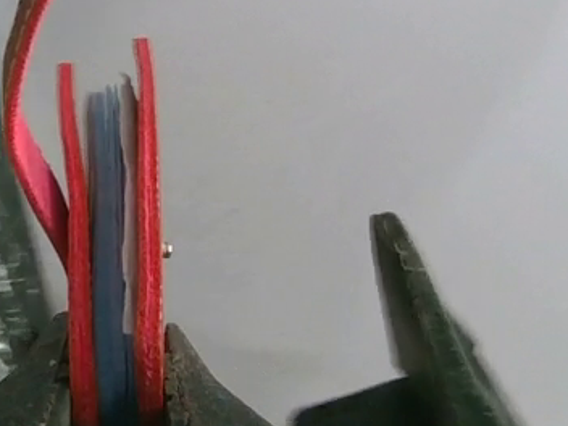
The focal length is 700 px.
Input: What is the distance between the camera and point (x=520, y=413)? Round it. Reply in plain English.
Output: Roughly 28 in.
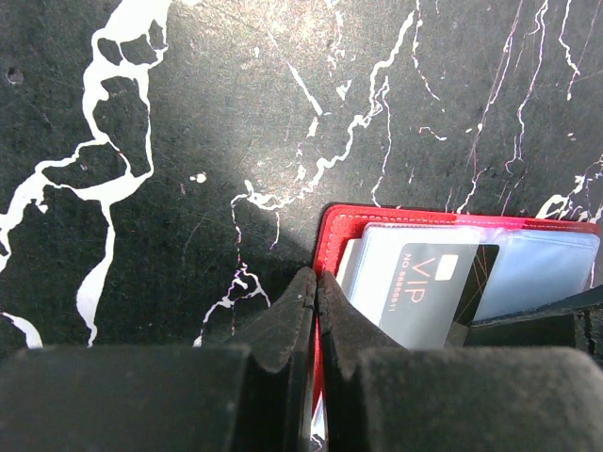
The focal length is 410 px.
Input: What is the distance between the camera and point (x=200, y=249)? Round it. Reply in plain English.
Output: Roughly 5 in.
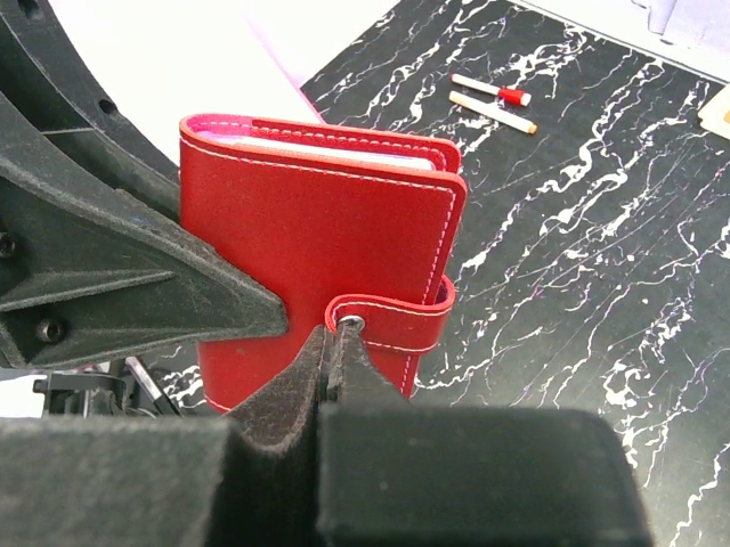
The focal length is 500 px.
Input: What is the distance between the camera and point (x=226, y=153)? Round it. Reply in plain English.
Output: Roughly 5 in.
